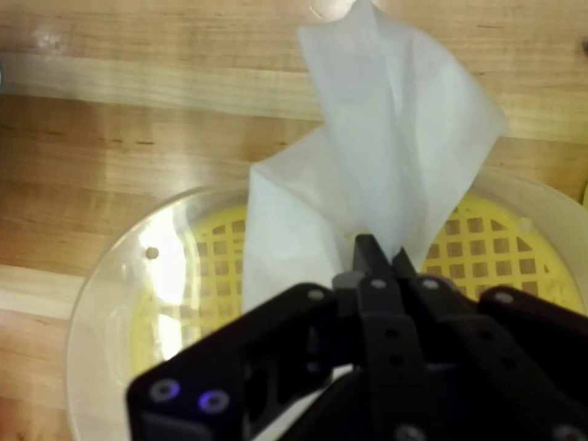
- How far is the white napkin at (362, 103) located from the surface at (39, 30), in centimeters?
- 22.6 centimeters
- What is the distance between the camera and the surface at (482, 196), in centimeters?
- 21.7 centimeters
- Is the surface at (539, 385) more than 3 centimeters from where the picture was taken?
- yes
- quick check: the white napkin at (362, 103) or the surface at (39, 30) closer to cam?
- the white napkin at (362, 103)
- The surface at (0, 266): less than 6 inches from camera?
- no
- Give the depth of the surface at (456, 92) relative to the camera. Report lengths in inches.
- 6.5 inches
